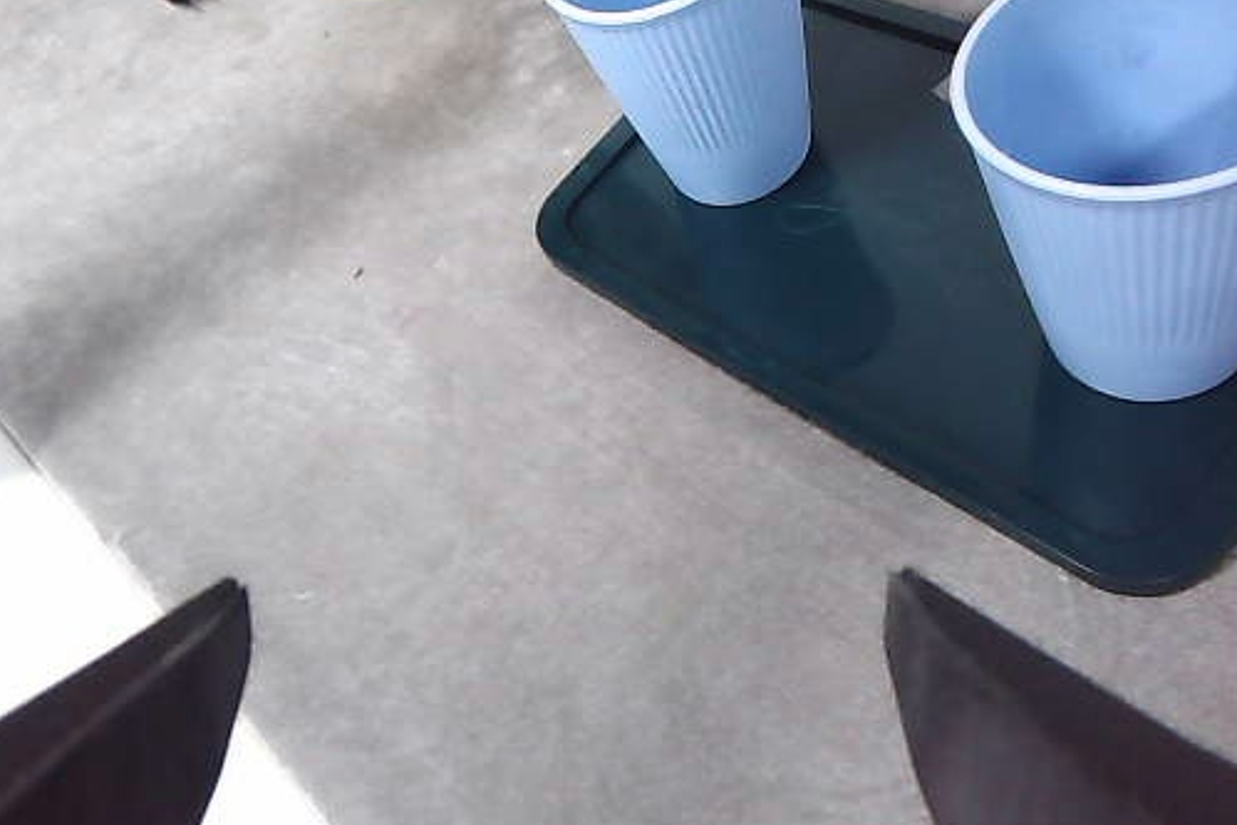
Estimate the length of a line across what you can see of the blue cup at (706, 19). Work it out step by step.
Physical span ~ 7.4 cm
Edge pixels: (571, 32), (799, 11)
Span in the image = sqrt((799 - 571)**2 + (32 - 11)**2) = 229 px
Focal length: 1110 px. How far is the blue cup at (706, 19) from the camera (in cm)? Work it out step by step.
Distance from the camera = focal length * physical span / span in the image = 1110 * 7.4 / 229 = 35.9 cm
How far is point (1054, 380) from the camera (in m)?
0.333
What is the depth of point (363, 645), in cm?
37.9
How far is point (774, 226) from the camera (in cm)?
40.4
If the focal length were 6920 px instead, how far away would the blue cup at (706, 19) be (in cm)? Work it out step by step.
Distance from the camera = focal length * physical span / span in the image = 6920 * 7.4 / 229 = 223.6 cm
